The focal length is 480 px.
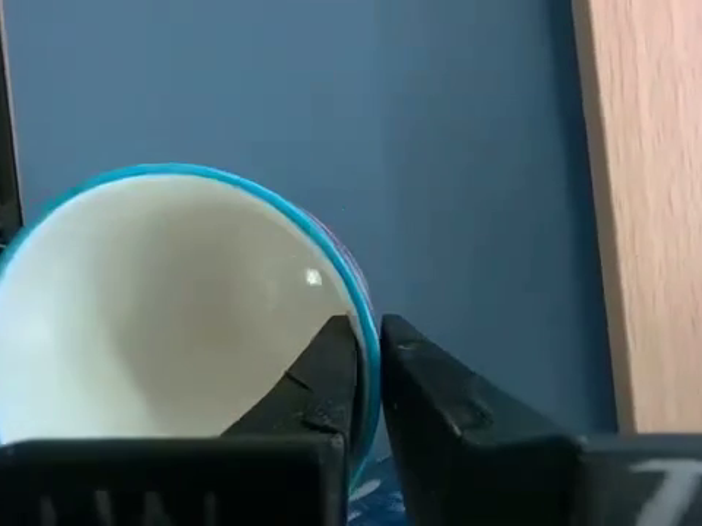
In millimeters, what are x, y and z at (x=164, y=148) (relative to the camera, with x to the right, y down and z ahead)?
(-76, -47, 190)

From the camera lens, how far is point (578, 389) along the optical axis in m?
0.181

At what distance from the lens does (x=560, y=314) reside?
0.592 ft

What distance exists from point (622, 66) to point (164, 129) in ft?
0.529

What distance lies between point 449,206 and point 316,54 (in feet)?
0.256

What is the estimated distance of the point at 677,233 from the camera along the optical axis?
137mm

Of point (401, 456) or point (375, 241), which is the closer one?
point (401, 456)

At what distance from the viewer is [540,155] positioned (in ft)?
0.582

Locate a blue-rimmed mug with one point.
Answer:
[158,322]

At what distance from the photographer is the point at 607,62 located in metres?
0.136

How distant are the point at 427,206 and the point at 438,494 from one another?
0.129 m

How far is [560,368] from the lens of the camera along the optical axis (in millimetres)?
182

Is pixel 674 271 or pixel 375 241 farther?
pixel 375 241

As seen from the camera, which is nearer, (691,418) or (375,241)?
(691,418)

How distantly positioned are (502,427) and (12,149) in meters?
0.223

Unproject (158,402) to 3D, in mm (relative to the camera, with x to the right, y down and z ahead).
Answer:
(-49, 35, 119)

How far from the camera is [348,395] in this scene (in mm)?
71

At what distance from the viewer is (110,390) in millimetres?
114
